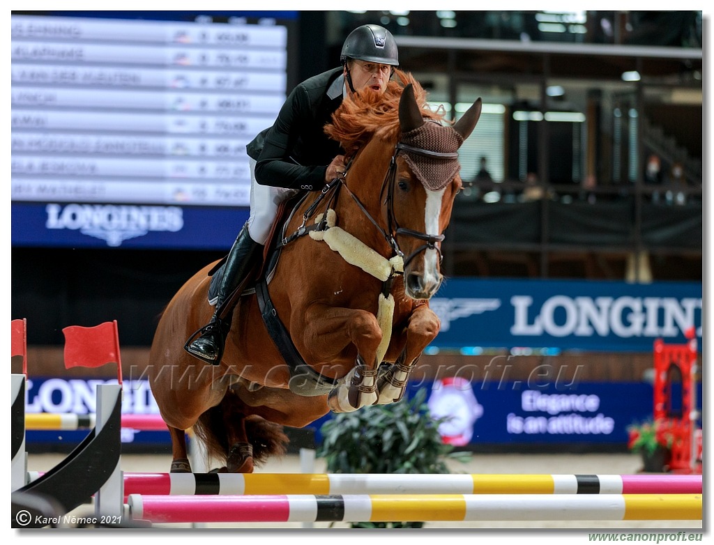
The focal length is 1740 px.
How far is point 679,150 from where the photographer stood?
21.0 m

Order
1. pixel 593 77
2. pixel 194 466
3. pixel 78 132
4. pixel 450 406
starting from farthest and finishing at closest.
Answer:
pixel 593 77, pixel 450 406, pixel 78 132, pixel 194 466

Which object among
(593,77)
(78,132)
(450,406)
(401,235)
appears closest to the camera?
(401,235)

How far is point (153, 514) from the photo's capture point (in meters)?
5.24

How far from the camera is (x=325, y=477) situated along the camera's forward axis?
625 centimetres

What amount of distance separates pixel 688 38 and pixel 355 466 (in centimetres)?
1086

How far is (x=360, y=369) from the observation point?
221 inches

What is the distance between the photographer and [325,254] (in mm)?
5906

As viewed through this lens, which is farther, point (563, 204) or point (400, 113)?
point (563, 204)

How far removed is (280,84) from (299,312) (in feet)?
30.9

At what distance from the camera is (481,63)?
2066cm

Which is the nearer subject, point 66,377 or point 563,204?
point 66,377

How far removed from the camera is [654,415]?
18.2 metres

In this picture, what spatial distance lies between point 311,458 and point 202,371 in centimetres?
266

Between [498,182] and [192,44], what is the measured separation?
625 centimetres

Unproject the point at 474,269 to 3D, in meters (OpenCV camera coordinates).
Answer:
(1.37, -0.04, 20.33)

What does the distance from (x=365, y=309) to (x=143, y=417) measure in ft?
10.7

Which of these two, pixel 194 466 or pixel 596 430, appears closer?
pixel 194 466

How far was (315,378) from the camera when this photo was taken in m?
6.25

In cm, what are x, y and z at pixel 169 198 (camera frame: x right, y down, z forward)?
(-164, -64, 1520)

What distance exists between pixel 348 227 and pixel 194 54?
936 centimetres

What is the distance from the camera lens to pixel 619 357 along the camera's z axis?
748 inches

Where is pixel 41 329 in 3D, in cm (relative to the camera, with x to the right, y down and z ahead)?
(-301, 55, 1661)
